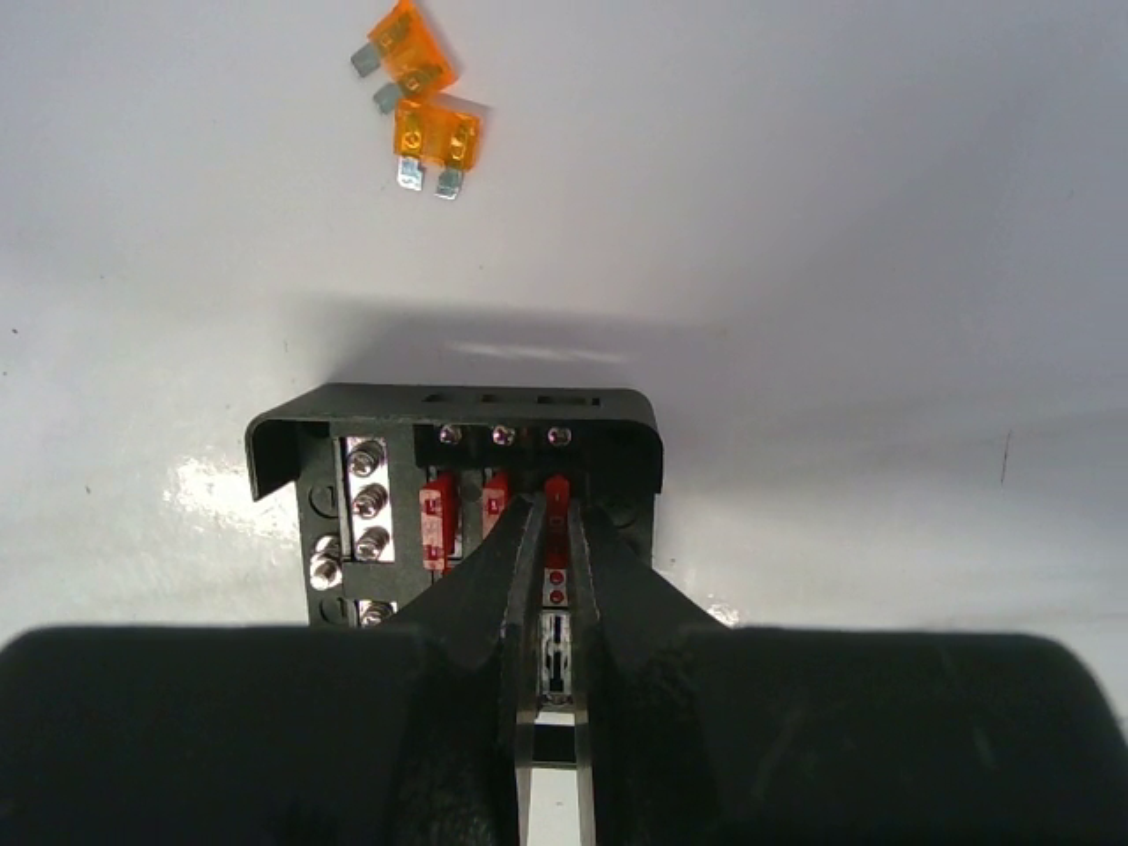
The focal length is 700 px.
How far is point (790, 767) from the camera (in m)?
0.030
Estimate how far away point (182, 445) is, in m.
0.182
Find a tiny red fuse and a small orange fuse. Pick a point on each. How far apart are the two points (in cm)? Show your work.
Tiny red fuse: pixel (436, 494), depth: about 15.2 cm
Small orange fuse: pixel (441, 136), depth: about 15.4 cm
Offset across the image: about 8.0 cm
Depth offset = 15.4 - 15.2 = 0.2 cm
Distance = sqrt(offset across the image^2 + depth offset^2) = sqrt(8.0^2 + 0.2^2) = 8.0 cm
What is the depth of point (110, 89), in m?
0.158
